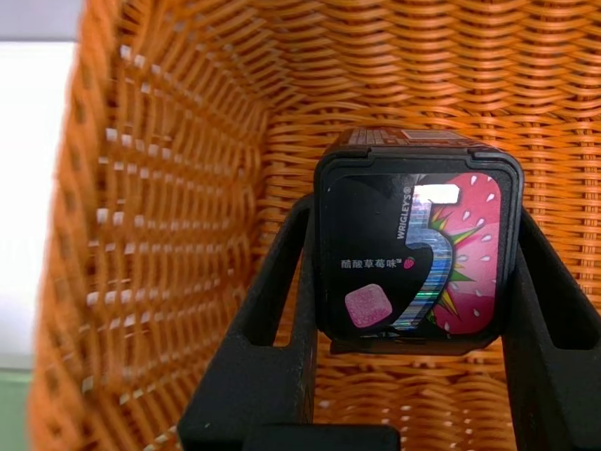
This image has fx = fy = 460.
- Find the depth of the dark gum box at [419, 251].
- I'd say 0.098 metres.
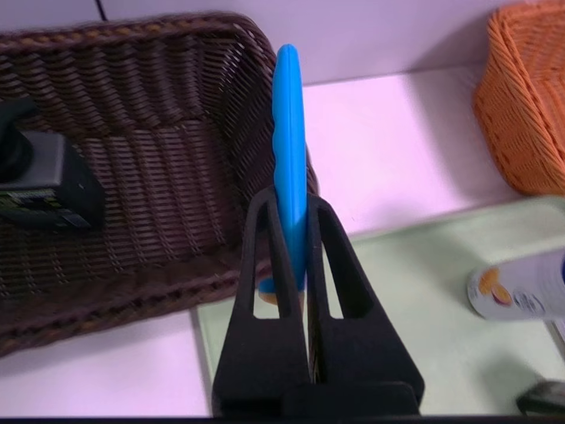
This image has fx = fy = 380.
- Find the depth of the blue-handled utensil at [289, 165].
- I'd say 0.112 metres.
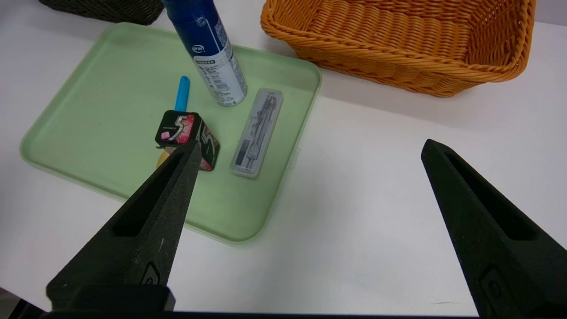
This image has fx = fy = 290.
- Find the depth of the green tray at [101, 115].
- I'd say 0.423 metres.
